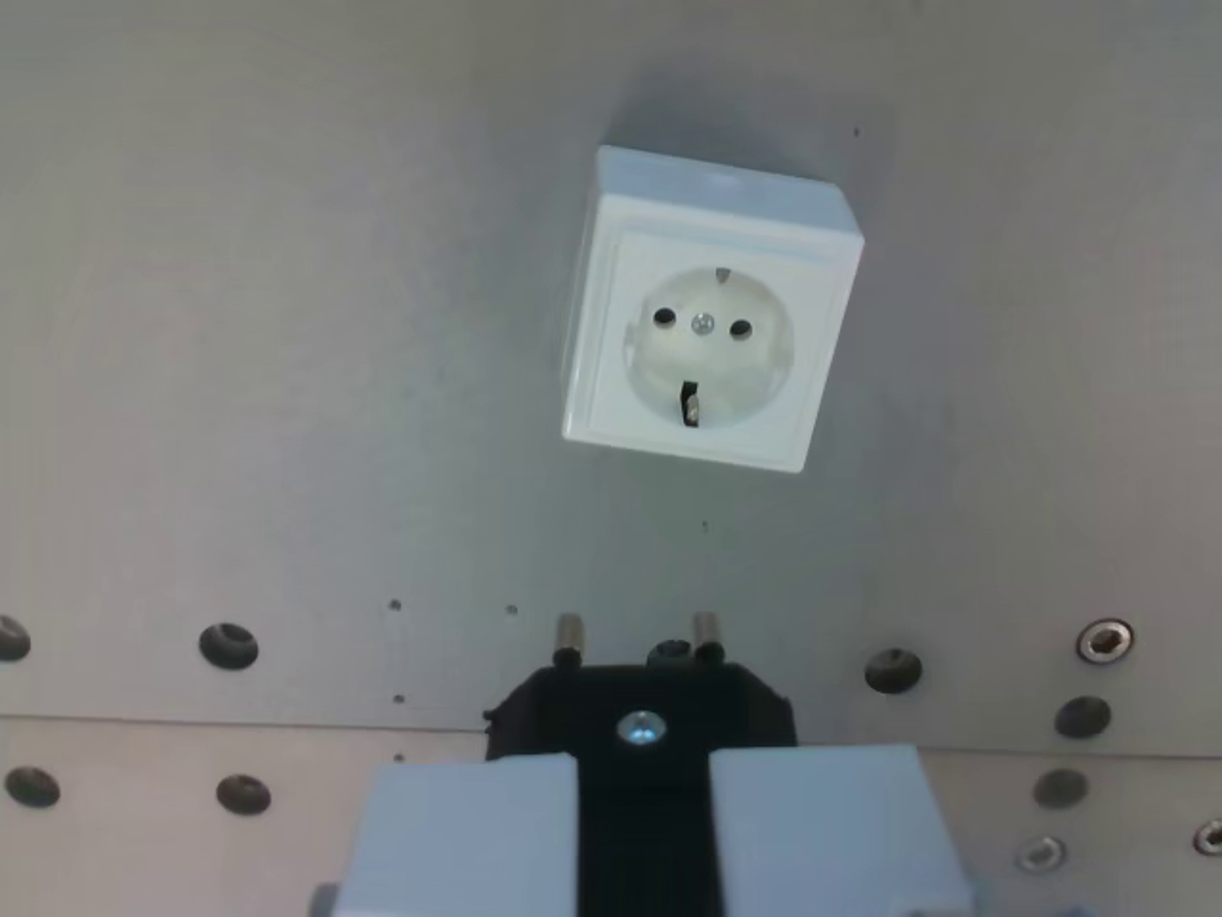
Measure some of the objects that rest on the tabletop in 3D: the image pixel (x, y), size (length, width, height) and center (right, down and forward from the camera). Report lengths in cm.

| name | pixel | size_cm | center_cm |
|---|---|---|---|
| white power socket | [711, 302] | [6.2, 6.1, 5.1] | [2.2, -3.9, 28.7] |

